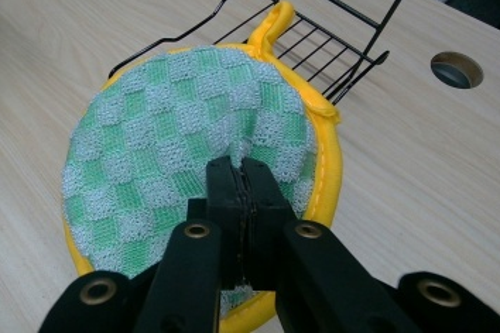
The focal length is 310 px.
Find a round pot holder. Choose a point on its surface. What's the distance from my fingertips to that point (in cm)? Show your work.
Where the fingertips would meet: pixel (231, 181), depth ≈ 11.2 cm
Round pot holder: pixel (206, 103), depth ≈ 13.0 cm
Forward = object depth − fingertip depth = 13.0 − 11.2 = 1.8 cm
Right of the fingertips ≈ -0.9 cm
Down from the fingertips ≈ -3.2 cm
Total distance = √(forward² + right² + down²) = √(1.8² + (-0.9)² + (-3.2)²) = 3.8 cm
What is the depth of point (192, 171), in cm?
12.1
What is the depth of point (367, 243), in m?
0.237
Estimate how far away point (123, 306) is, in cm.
5.4
